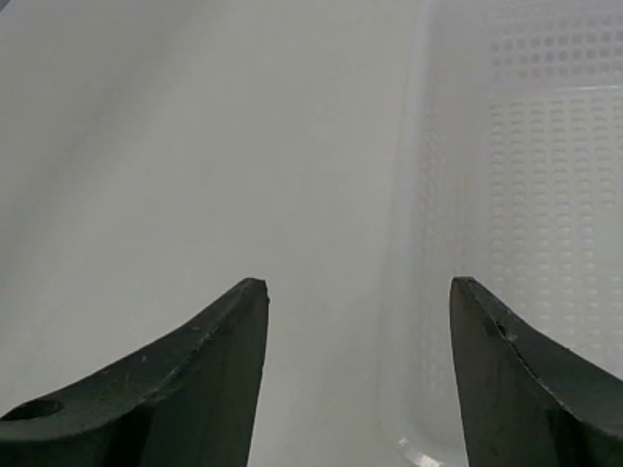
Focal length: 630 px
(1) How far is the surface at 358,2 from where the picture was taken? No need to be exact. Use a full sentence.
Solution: From the lens, the surface at 358,2 is about 609 mm away.
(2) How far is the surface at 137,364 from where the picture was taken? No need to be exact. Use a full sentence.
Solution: From the lens, the surface at 137,364 is about 95 mm away.
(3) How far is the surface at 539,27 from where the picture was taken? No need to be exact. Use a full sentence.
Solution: From the lens, the surface at 539,27 is about 451 mm away.
